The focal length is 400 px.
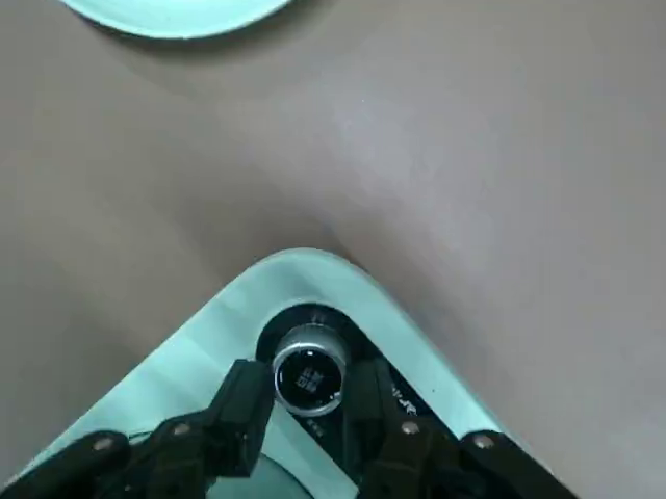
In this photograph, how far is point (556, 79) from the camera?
210 mm

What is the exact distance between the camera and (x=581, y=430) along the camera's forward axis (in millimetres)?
234

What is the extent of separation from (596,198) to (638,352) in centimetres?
9.2

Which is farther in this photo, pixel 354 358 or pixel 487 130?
pixel 487 130

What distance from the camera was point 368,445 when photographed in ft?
0.364

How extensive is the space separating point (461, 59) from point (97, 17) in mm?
184

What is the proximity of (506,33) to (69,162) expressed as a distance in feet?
0.825

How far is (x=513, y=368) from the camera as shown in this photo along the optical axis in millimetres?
232

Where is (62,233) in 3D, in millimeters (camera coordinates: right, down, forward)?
(-161, -12, 236)

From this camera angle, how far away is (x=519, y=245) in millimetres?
222

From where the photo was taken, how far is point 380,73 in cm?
21.4

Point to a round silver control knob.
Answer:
(309,377)

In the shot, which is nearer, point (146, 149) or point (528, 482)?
point (528, 482)

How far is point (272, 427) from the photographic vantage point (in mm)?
184

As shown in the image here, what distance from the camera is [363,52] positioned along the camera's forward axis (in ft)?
0.701

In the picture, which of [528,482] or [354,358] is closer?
[528,482]

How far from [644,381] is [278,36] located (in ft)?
0.923

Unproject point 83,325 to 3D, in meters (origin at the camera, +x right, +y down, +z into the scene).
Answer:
(-0.153, 0.044, 0.243)
